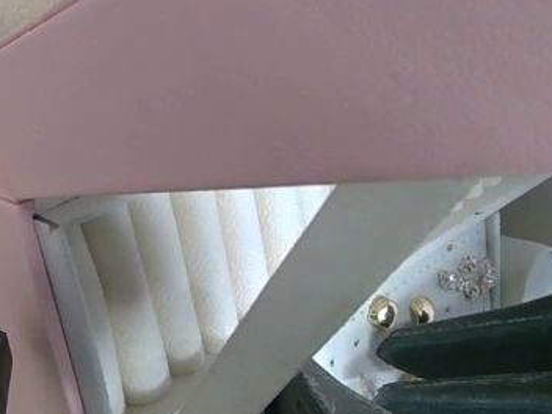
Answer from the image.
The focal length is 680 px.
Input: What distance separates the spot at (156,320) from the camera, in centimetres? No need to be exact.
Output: Roughly 17 centimetres.
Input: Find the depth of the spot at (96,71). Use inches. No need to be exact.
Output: Roughly 3 inches.
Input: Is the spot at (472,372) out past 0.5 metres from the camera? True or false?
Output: False.
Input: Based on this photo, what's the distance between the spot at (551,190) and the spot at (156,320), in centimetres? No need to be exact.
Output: Roughly 18 centimetres.
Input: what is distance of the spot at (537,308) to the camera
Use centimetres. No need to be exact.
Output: Roughly 20 centimetres.
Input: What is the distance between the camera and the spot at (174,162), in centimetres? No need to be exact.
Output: Roughly 8 centimetres.
